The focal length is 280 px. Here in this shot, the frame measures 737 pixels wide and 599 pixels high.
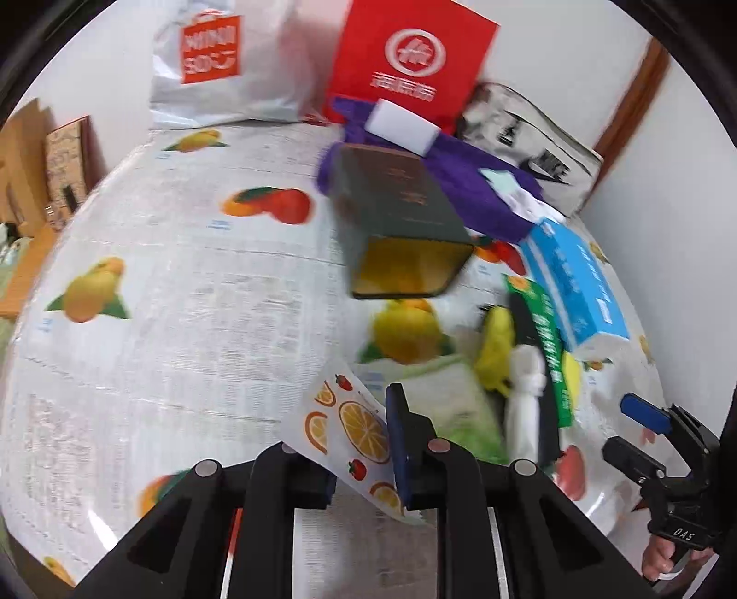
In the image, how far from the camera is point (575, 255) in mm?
239

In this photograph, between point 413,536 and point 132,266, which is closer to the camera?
point 413,536

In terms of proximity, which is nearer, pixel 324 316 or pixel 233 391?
pixel 233 391

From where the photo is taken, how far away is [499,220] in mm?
284

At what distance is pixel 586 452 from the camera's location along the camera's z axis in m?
0.180

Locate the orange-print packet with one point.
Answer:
(354, 429)

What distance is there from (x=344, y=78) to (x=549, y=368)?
45.8 centimetres

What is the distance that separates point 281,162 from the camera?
0.891ft

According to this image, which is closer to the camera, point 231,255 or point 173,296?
point 173,296

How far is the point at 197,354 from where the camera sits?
0.483 feet

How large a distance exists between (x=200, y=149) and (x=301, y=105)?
167 mm

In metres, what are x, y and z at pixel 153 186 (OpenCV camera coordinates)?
(-0.217, -0.137, 0.208)

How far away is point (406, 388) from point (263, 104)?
388 mm

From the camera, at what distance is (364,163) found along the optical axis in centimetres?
19.1

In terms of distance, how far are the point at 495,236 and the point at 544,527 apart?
1.050 feet

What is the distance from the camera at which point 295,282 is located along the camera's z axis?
19.4 centimetres

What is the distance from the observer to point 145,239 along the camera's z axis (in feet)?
0.578

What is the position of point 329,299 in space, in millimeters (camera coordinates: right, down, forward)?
(-24, -14, 194)
